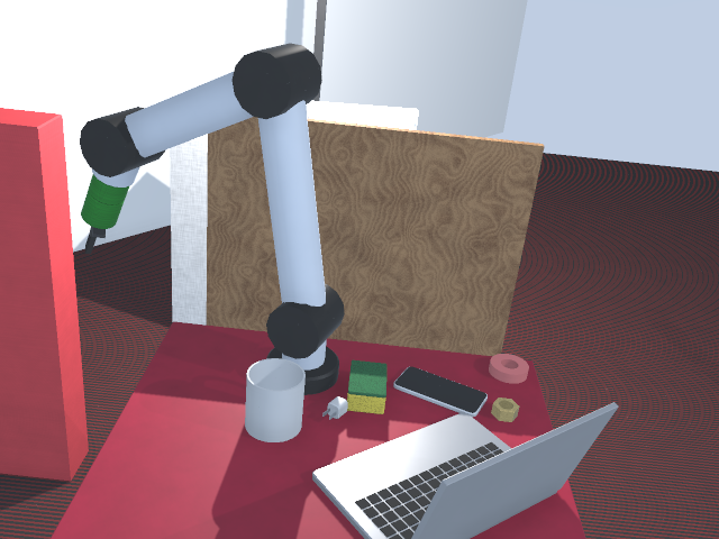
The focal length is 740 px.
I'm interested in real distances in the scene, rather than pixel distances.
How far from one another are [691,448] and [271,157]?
6.478 feet

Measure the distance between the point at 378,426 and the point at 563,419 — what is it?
5.007 feet

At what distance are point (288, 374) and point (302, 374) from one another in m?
0.041

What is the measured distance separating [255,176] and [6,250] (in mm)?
641

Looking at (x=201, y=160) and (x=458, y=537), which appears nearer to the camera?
(x=458, y=537)

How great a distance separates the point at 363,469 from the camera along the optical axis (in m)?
1.070

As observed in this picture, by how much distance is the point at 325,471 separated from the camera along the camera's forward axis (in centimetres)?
106.0

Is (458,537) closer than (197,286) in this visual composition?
Yes

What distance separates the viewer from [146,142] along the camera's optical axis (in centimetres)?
117.9

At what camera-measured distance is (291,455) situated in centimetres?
110.1

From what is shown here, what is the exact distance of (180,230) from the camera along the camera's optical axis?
2.639m

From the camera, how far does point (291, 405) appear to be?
110.6 centimetres

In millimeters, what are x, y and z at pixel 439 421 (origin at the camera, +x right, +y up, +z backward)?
(130, -246, -1191)

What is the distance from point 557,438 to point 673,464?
5.566ft

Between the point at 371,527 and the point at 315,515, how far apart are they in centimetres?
8.0

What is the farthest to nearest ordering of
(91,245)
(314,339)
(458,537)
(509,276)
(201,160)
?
(201,160)
(509,276)
(91,245)
(314,339)
(458,537)

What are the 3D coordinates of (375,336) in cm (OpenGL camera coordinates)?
(3.9, -16.1, -177.5)

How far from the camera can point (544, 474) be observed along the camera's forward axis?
981mm

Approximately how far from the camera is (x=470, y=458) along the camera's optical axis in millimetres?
1114

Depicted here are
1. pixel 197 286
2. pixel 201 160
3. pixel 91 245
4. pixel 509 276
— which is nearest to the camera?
pixel 91 245

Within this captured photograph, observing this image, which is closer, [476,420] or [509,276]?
[476,420]

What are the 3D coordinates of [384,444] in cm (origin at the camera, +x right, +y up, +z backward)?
(3.9, -26.7, -112.7)

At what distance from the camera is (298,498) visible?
1023 millimetres
